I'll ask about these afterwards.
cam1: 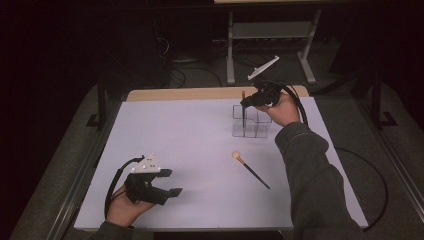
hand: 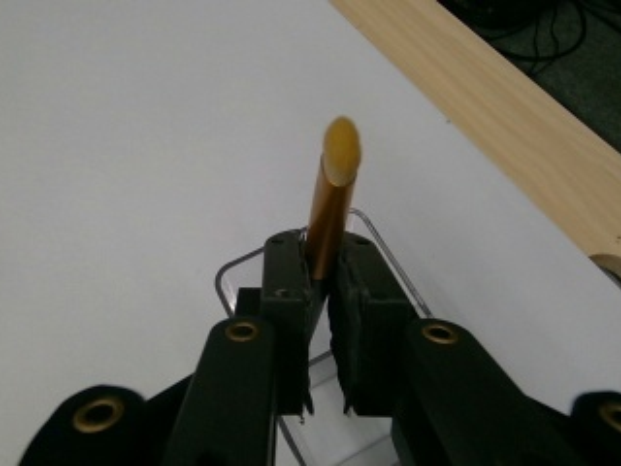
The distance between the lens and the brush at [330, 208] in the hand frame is 8.6 cm.
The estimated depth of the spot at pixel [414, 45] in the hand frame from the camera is 37.2 cm.
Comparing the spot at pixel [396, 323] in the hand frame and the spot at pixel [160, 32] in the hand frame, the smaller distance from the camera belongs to the spot at pixel [396, 323] in the hand frame.
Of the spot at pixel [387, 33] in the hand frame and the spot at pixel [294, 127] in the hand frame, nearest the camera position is the spot at pixel [294, 127] in the hand frame.
